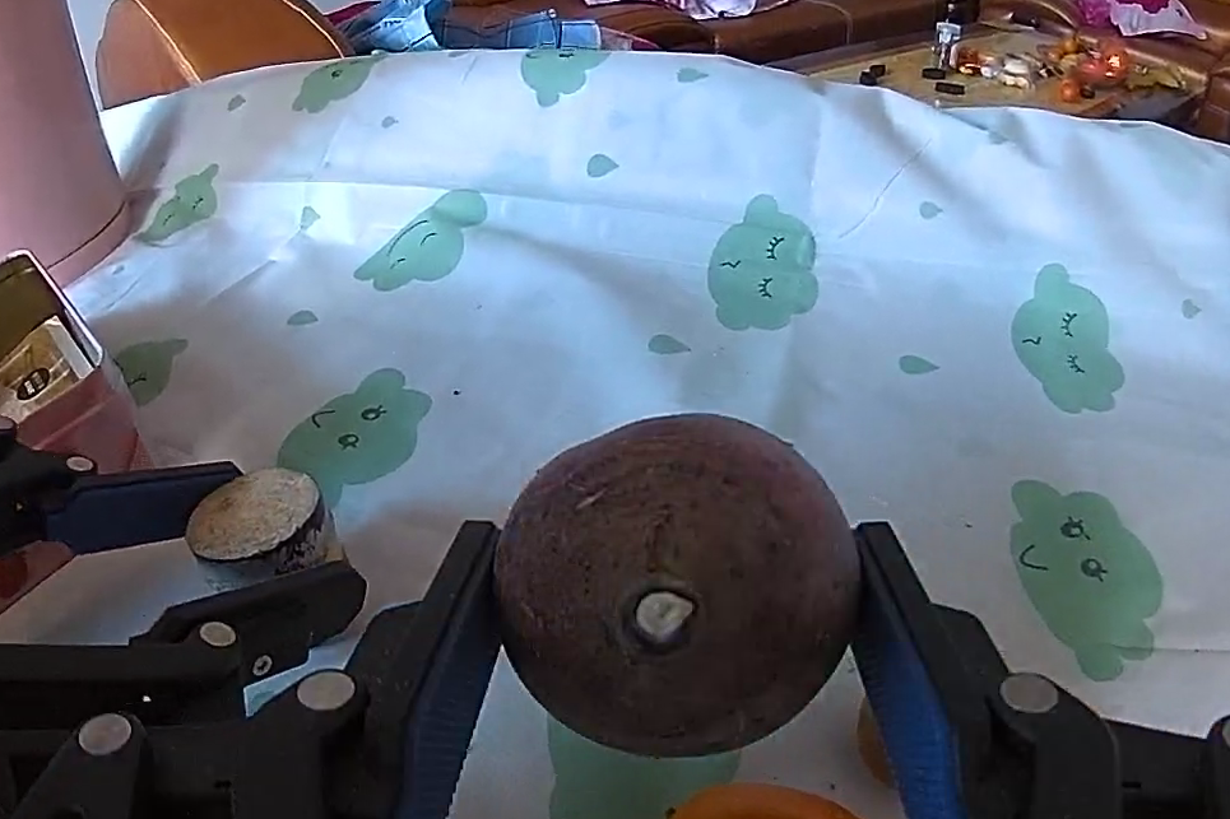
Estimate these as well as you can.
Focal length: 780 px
**Question:** Checking: how far is the round brown fruit @ (678, 566) from my camera right now? No need to be exact.
**Answer:** The z-distance from the camera to the round brown fruit @ (678, 566) is 9 centimeters.

**Question:** Any idea how wide the round brown fruit @ (678, 566) is? No need to be exact.
**Answer:** The physical width of the round brown fruit @ (678, 566) comes out to 5 centimeters.

